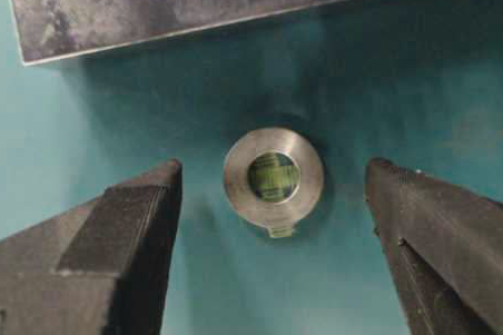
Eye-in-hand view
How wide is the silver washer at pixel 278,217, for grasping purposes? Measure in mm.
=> I'd say 24 millimeters.
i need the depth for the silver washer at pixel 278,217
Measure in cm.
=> 17.6 centimeters, roughly.
